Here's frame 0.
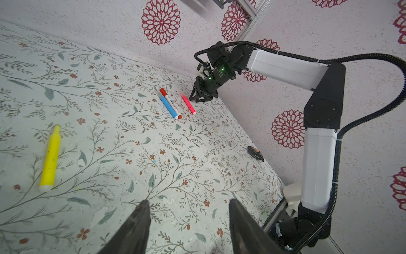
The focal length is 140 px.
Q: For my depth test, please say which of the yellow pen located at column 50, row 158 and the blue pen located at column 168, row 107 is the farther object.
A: the blue pen
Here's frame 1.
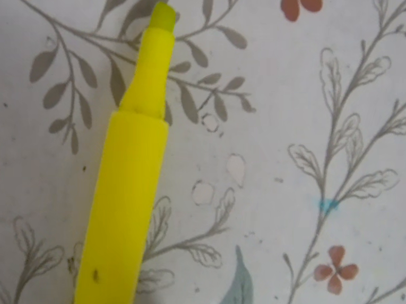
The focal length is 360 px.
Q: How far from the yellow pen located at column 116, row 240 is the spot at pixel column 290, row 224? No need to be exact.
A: around 6 centimetres
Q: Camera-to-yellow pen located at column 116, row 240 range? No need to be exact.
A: around 8 centimetres
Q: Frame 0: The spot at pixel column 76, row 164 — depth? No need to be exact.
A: around 26 centimetres
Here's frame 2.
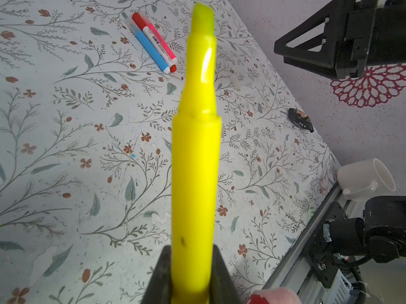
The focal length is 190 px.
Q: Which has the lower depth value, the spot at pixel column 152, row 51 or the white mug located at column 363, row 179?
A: the spot at pixel column 152, row 51
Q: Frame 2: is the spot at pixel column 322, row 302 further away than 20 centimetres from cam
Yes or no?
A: yes
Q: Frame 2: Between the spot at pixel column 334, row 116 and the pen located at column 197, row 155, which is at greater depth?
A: the spot at pixel column 334, row 116
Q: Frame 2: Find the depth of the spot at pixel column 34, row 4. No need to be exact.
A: around 29 centimetres
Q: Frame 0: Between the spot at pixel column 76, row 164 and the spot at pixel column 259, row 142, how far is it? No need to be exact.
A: around 78 centimetres
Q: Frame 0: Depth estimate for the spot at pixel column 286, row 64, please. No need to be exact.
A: around 36 centimetres
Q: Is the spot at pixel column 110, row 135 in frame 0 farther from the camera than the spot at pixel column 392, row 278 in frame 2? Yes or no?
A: no
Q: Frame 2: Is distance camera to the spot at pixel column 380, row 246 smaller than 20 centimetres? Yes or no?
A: no
